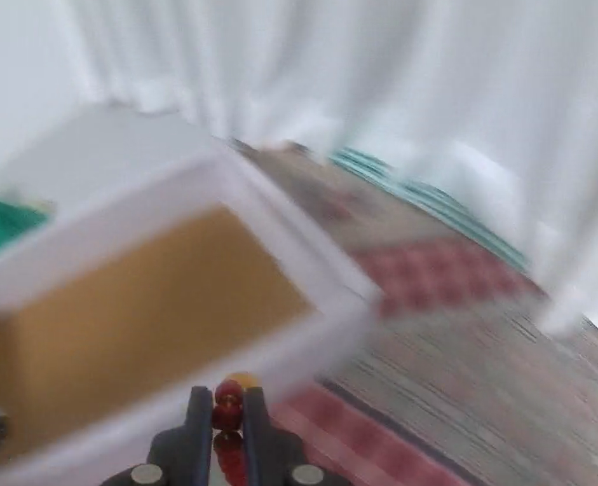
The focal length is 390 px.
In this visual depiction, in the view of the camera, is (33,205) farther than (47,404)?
Yes

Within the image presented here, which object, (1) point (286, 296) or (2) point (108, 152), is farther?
(2) point (108, 152)

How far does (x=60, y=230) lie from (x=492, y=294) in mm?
565

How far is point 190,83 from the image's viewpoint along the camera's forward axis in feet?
2.37

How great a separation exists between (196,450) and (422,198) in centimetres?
54.8

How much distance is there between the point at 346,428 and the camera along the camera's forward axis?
14.03 inches

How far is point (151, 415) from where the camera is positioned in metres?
0.27

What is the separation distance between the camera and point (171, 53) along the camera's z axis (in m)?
0.68

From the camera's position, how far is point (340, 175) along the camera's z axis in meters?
0.62

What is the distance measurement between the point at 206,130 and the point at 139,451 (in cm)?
64.2

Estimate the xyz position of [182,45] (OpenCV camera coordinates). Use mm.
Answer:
(-204, -387, 659)

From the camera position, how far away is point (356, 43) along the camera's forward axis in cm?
46.9

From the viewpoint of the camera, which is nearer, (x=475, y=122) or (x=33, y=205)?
(x=475, y=122)

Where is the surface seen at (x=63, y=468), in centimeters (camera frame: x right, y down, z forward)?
(-18.9, 18.5, 23.9)

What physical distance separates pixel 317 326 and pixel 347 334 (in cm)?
5.1

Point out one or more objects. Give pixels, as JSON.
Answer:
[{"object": "bracelet", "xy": [229, 409]}]

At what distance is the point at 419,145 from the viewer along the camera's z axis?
1.741 feet

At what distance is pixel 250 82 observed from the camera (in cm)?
60.8
